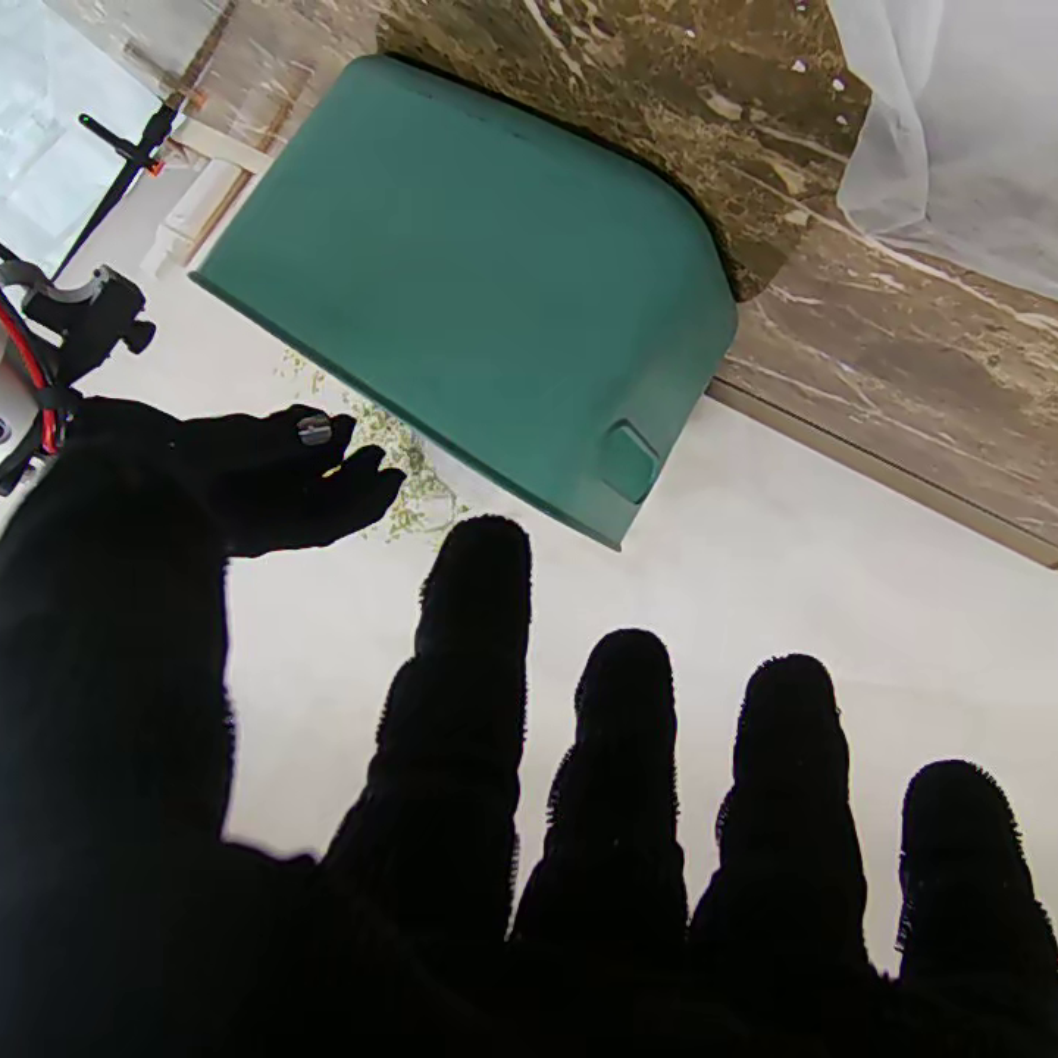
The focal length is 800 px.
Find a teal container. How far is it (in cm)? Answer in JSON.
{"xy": [463, 254], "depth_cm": 34.7}
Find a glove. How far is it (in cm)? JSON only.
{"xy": [287, 494], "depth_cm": 43.4}
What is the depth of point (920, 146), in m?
0.225
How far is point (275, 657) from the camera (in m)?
0.817
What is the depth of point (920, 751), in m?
0.566
